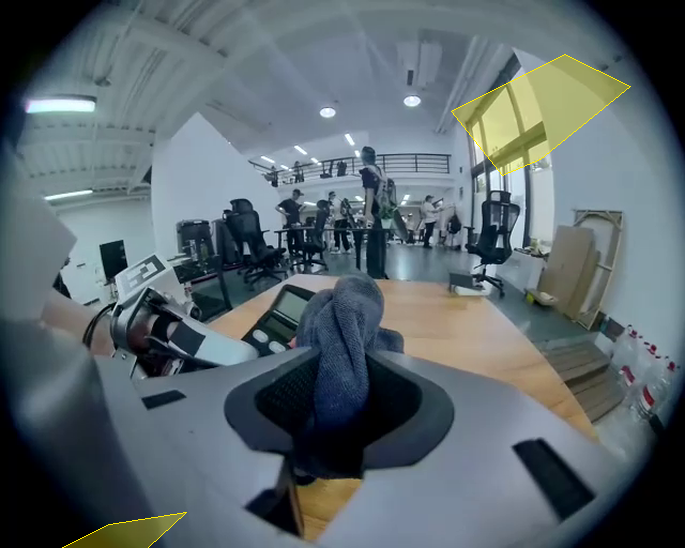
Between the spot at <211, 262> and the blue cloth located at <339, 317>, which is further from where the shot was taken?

spot at <211, 262>

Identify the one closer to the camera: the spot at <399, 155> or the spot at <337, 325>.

spot at <337, 325>

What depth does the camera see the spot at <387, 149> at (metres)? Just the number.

5.18

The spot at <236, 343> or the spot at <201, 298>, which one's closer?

spot at <236, 343>

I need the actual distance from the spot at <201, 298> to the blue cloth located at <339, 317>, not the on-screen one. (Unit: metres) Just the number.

2.10

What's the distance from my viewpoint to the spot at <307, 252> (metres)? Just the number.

2.69

